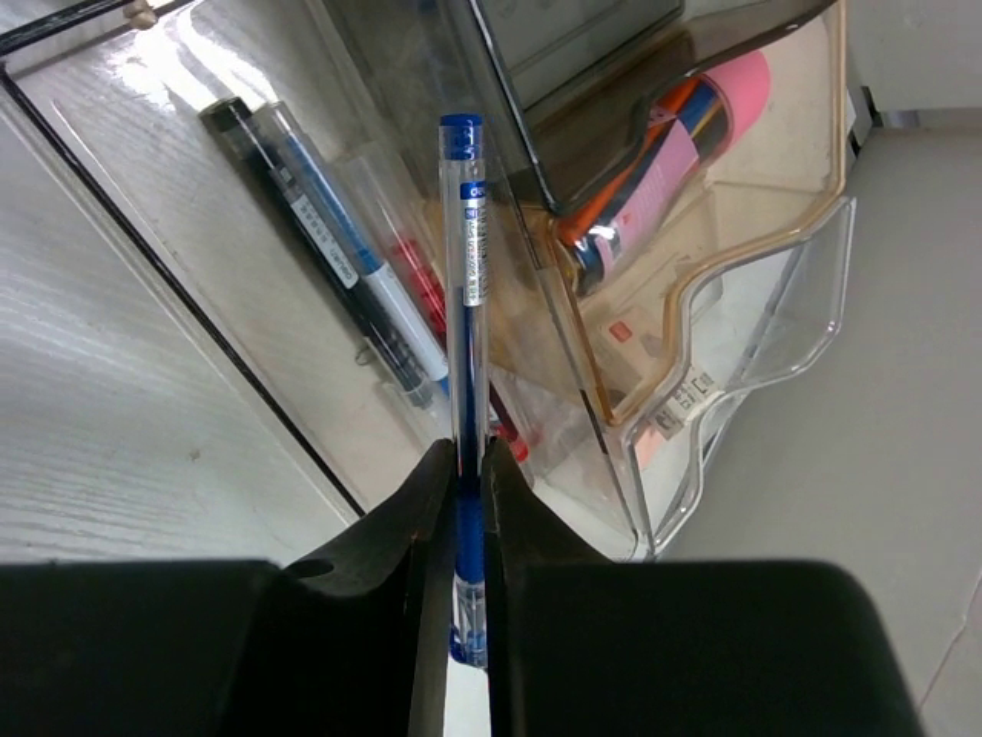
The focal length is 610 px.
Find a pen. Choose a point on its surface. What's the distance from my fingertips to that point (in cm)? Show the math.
Where the fingertips would meet: at (472, 451), depth ≈ 14.9 cm
Pen: at (226, 115), depth ≈ 15.3 cm
Forward = object depth − fingertip depth = 15.3 − 14.9 = 0.4 cm
Right of the fingertips ≈ -6.3 cm
Down from the fingertips ≈ -8.5 cm
Distance = √(forward² + right² + down²) = √(0.4² + (-6.3)² + (-8.5)²) = 10.6 cm
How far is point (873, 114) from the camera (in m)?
0.43
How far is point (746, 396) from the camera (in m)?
0.45
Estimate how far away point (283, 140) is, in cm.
16.2
